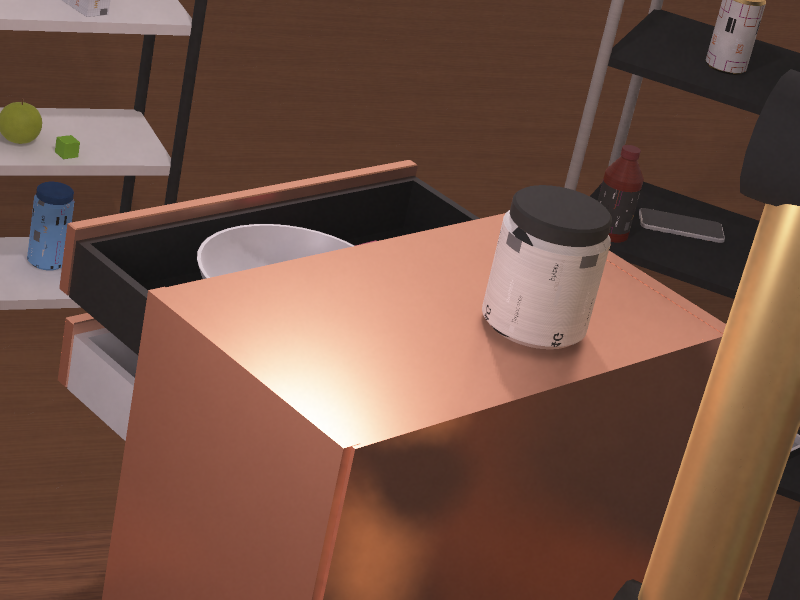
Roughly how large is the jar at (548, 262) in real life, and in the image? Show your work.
Actual size ≈ 12.7 cm
Opposite edges: (528, 346), (567, 188)
Apparent size = √((567 − 528)² + (346 − 188)²) = 163 px
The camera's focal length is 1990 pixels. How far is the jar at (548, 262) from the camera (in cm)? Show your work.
Depth = focal length × actual size ÷ apparent size = 1990 × 12.7 ÷ 163 = 155.0 cm
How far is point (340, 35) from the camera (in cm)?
473.0
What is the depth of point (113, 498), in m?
2.889
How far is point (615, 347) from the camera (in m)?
1.560
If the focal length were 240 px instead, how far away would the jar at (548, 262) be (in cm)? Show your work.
Depth = focal length × actual size ÷ apparent size = 240 × 12.7 ÷ 163 = 18.7 cm
